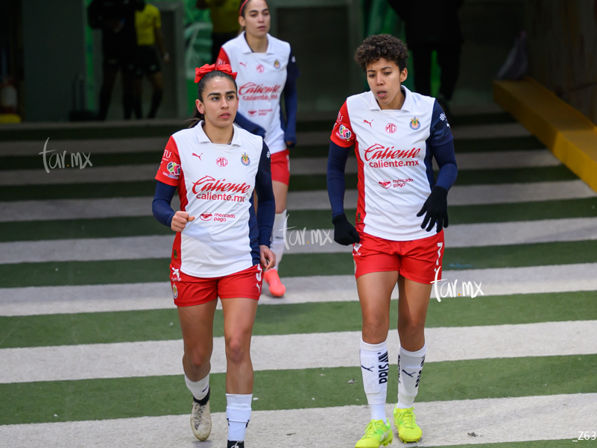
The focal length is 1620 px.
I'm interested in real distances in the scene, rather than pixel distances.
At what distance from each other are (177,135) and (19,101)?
90.5ft

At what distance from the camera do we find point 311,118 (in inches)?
885

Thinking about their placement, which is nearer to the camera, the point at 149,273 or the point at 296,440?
the point at 296,440

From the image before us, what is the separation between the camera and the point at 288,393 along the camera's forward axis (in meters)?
9.65

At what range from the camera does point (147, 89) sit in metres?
32.0

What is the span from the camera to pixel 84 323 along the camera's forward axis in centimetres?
1175

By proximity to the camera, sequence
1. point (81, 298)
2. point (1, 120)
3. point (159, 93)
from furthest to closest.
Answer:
point (1, 120) → point (159, 93) → point (81, 298)

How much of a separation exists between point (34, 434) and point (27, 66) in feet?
76.8

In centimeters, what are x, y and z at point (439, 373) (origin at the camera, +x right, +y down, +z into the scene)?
(88, 93, 1009)

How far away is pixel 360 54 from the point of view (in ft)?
25.4

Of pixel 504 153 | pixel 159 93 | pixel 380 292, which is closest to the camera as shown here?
pixel 380 292

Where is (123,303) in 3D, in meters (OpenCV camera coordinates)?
(-1.35, 0.61, 12.46)

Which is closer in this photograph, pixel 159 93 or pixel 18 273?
pixel 18 273

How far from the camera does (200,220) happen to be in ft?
25.1

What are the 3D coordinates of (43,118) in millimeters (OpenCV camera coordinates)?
(-4948, -2054, 31439)

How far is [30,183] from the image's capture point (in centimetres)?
1787

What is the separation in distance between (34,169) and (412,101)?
11.3 metres

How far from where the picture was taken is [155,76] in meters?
24.7

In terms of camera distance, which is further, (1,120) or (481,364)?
(1,120)

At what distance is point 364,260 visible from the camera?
8006mm

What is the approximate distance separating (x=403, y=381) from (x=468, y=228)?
7.29 meters

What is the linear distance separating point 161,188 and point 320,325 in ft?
13.4

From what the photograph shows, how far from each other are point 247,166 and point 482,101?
24.2 metres
